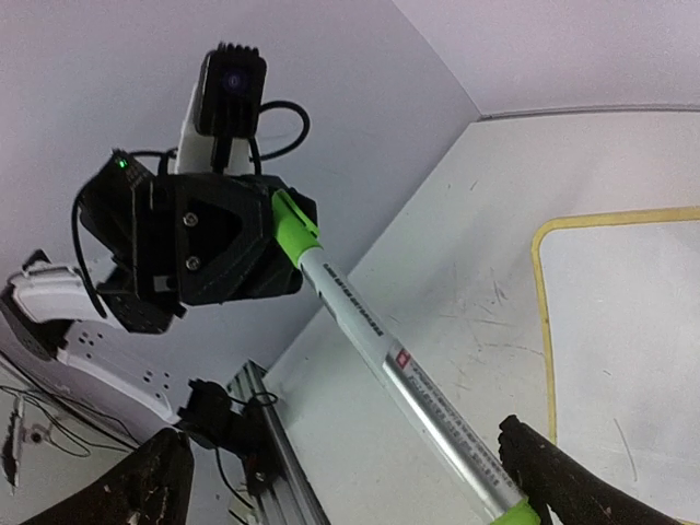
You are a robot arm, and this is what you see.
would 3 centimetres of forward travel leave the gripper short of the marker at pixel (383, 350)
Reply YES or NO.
NO
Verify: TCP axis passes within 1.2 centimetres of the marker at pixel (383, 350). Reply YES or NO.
NO
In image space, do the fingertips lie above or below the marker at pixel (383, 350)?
below
